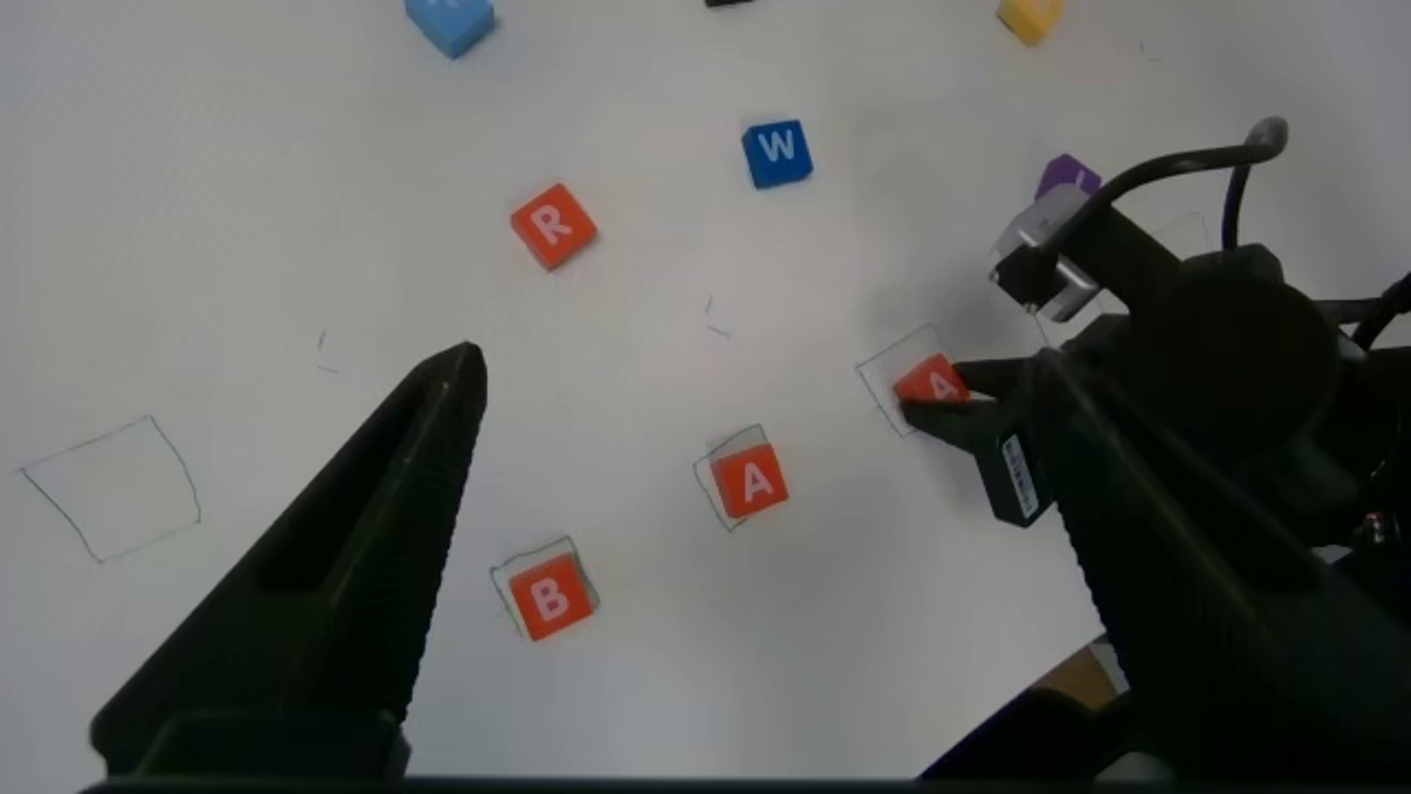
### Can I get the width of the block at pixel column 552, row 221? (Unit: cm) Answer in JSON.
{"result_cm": 3.1}

